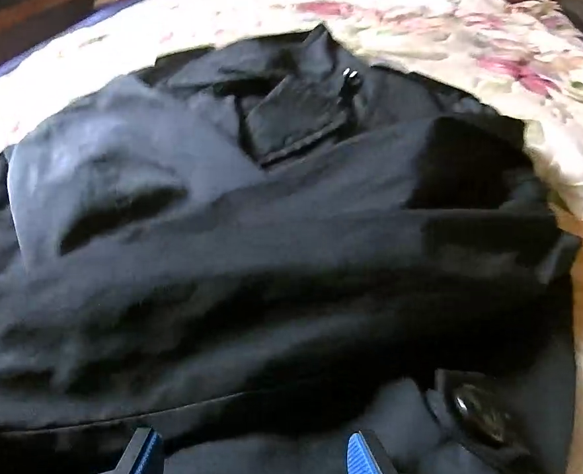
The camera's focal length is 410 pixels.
### Going by depth from the camera, is pixel (541,272) the nearer one relative to pixel (121,46)? Yes or no?
Yes

### Less than 70 centimeters between the lens and pixel (432,100)? Yes or no?
Yes

### What depth does the camera see pixel (414,269) at? [cm] Digits only.
15.2

### Which is closer to where the photo was taken from, pixel (51,172) or pixel (527,86)?
pixel (51,172)

### So how far is pixel (51,172) from pixel (541,272)? [cm] Digits only.
29.7

### At what distance from the camera does pixel (299,21) appear? [cm] Digits only.
69.9

